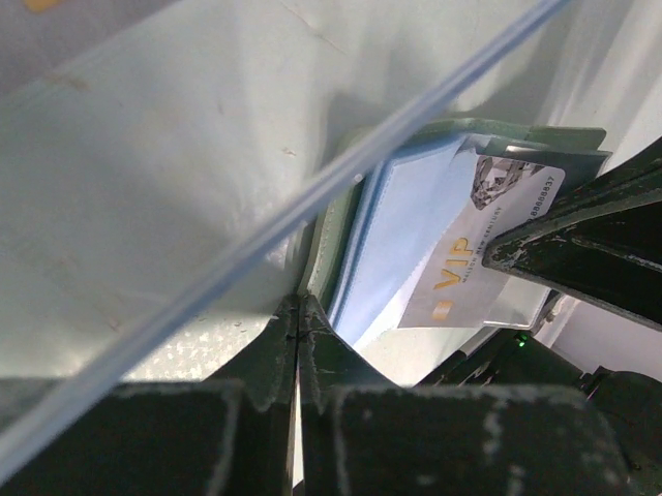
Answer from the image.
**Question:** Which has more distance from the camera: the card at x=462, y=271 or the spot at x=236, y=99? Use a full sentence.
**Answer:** For the spot at x=236, y=99 versus the card at x=462, y=271, the deeper object is the card at x=462, y=271.

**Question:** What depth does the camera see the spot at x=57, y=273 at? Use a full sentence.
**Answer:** Looking through the camera, the spot at x=57, y=273 is about 8.6 centimeters away.

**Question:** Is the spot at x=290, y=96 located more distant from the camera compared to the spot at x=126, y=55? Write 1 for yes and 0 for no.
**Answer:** 1

